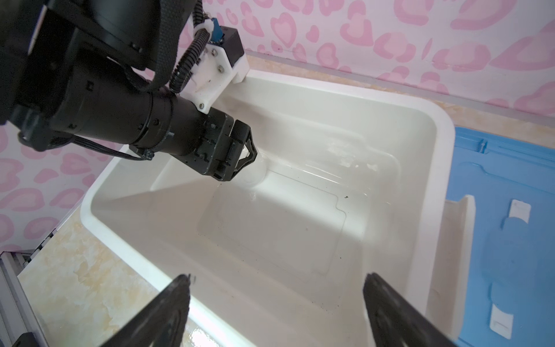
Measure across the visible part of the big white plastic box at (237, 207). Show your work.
Real size ≈ 33.5 cm
Edge pixels: (93, 184), (438, 239)
Apparent size = sqrt((438 - 93)^2 + (239 - 184)^2) = 349 px
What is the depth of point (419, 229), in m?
0.136
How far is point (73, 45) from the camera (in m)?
0.108
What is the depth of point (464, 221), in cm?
14.1
